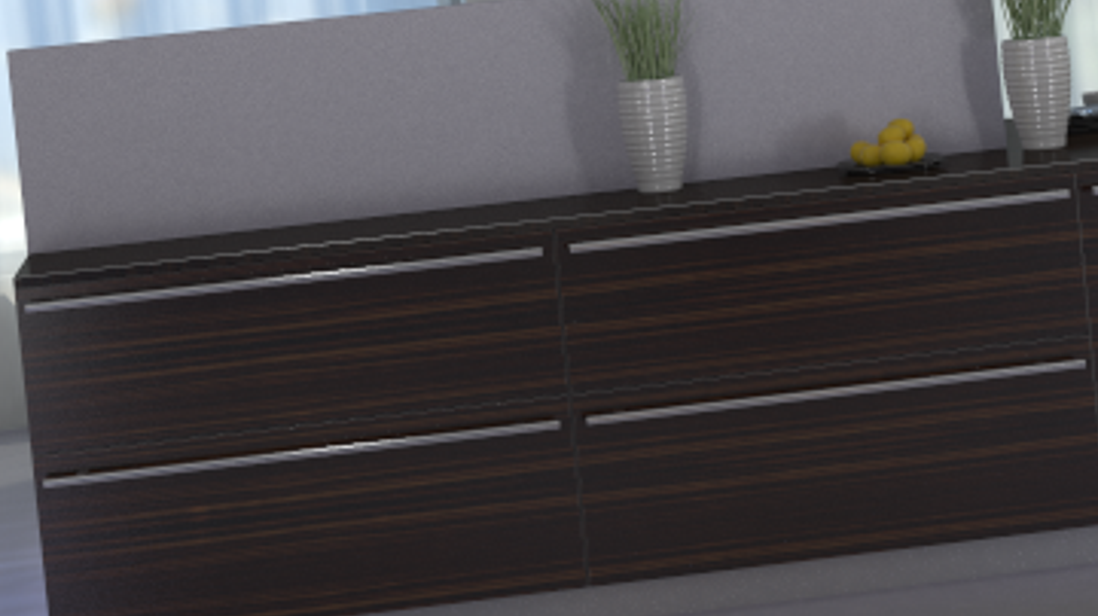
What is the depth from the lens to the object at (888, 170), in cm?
586.2
